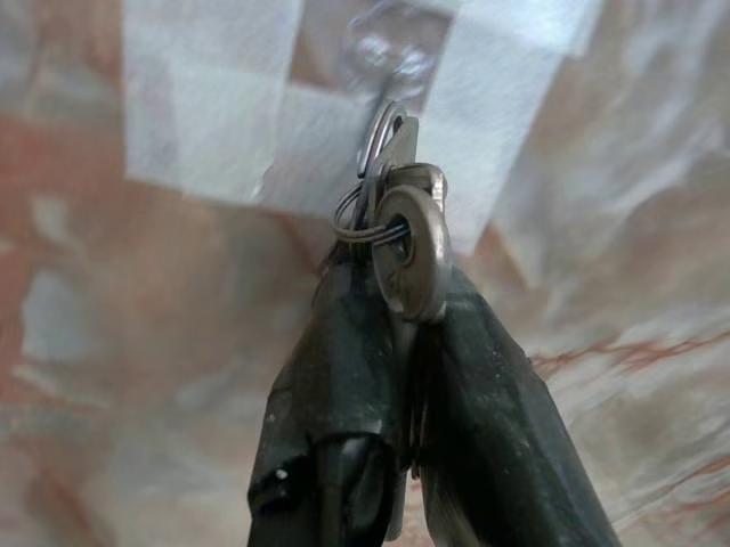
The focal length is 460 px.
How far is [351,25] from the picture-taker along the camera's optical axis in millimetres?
102

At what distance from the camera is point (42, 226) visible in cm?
11.4

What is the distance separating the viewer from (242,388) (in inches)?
6.60

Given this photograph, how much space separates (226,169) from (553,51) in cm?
8.8

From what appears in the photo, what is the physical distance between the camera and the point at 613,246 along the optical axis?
170 millimetres

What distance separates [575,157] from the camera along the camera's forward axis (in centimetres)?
14.0

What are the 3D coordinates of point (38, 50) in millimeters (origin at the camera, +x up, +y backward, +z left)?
(44, -92, 65)

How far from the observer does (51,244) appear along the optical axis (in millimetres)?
117

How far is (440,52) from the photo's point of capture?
0.110 meters

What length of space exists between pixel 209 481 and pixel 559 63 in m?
0.205

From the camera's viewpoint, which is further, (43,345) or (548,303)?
(548,303)

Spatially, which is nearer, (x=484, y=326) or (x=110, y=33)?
(x=484, y=326)

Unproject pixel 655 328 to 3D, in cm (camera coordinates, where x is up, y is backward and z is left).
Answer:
(-2.8, -21.3, -13.6)

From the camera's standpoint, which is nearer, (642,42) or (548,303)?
(642,42)

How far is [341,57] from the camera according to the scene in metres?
0.106

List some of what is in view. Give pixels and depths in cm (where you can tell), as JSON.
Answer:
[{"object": "keys", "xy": [404, 245], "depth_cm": 7.4}, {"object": "clear hook", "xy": [392, 57]}]

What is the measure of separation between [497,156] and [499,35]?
0.106 ft
